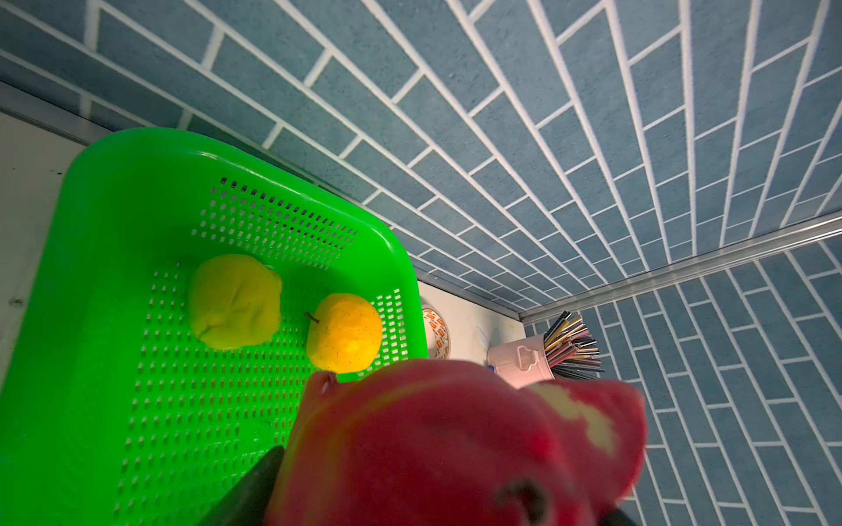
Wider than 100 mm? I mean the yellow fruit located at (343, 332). no
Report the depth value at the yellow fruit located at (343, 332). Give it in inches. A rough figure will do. 11 in
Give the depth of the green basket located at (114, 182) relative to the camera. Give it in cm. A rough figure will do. 17 cm
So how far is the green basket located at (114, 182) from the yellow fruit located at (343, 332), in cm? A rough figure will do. 18 cm
